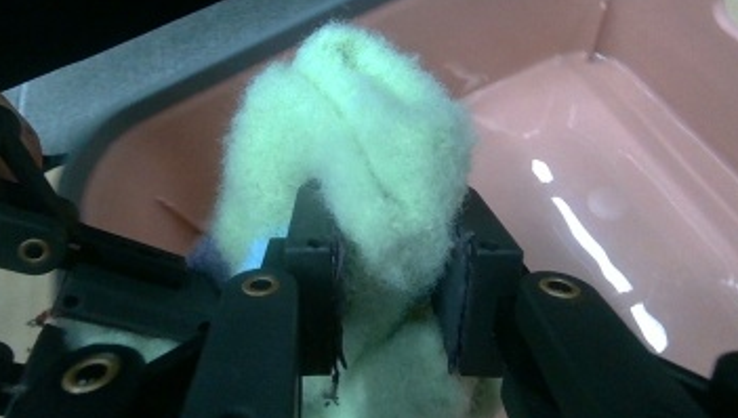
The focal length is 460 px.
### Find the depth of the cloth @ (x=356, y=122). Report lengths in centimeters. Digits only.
8.1

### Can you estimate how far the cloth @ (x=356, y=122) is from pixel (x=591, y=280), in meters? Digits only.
0.156

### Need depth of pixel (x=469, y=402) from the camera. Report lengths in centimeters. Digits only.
8.6

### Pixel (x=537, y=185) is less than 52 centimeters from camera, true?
yes

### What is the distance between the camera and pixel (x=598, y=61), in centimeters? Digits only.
23.9

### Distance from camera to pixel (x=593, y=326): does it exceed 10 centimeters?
no

